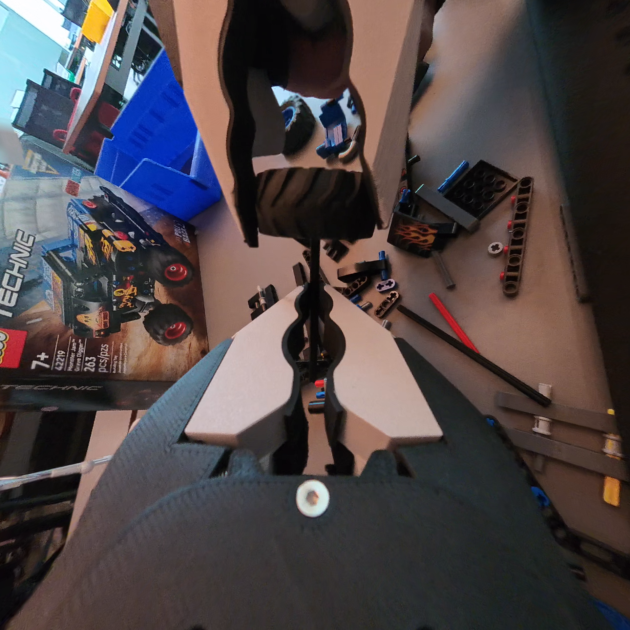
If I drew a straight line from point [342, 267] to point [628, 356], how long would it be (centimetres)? Approximately 17.1 centimetres.
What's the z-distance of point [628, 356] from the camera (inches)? Approximately 4.3 inches.
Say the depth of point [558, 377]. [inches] Approximately 5.3 inches.
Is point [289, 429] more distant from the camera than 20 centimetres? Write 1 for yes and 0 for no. 0
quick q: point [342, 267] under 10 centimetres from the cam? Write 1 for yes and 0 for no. 0
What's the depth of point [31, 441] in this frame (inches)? Approximately 40.1 inches.
